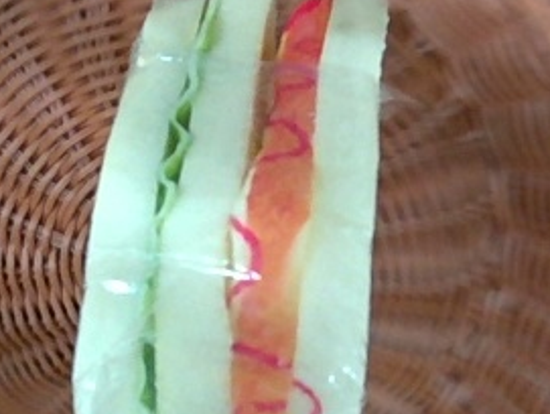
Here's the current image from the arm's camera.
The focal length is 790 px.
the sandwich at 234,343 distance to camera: 12.1 centimetres.
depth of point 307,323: 12.3 centimetres.
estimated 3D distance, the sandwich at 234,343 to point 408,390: 17.4 centimetres.
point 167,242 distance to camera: 12.6 centimetres.
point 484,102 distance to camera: 23.5 centimetres.
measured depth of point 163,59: 14.6 centimetres.
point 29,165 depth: 27.0 centimetres.
